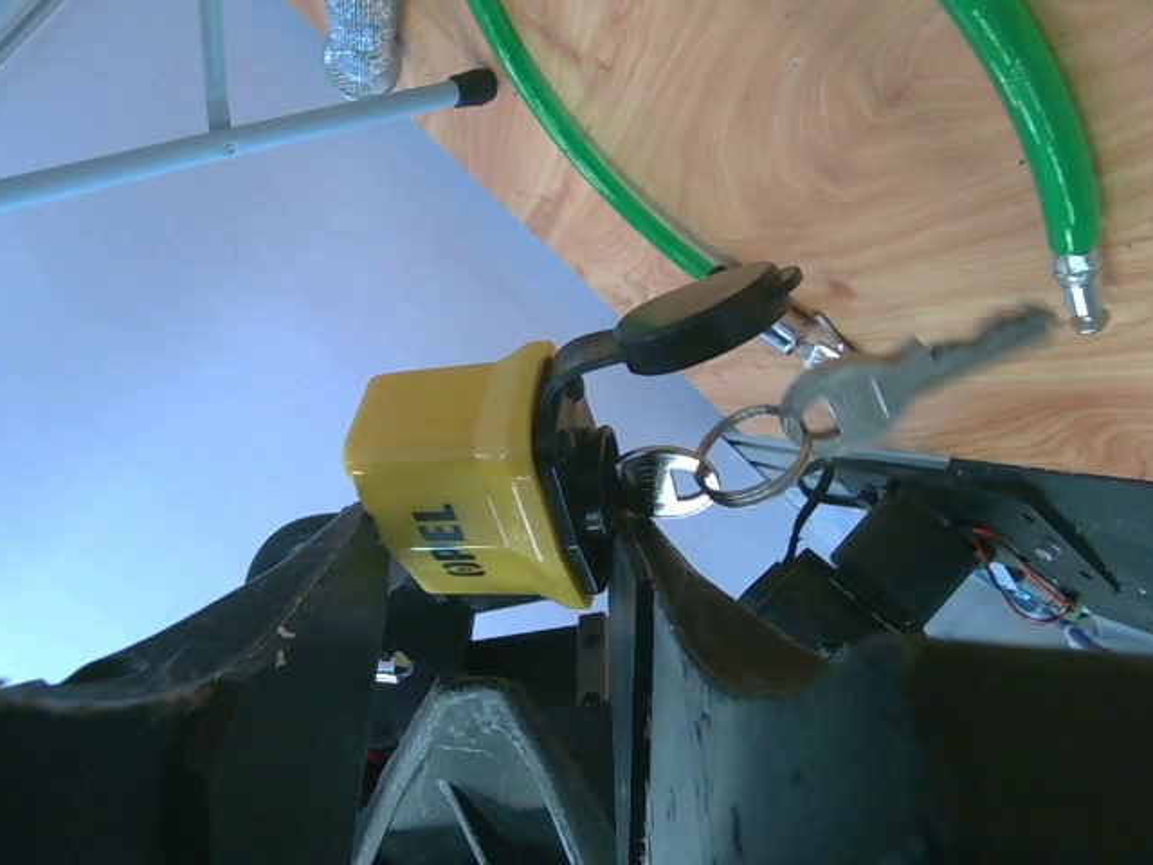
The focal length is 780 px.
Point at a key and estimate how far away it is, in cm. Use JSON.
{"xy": [651, 464], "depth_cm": 13.5}
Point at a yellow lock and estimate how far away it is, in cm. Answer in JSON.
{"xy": [438, 442], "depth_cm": 12.3}
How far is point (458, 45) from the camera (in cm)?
44.1
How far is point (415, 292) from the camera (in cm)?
71.7
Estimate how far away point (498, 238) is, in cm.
71.8
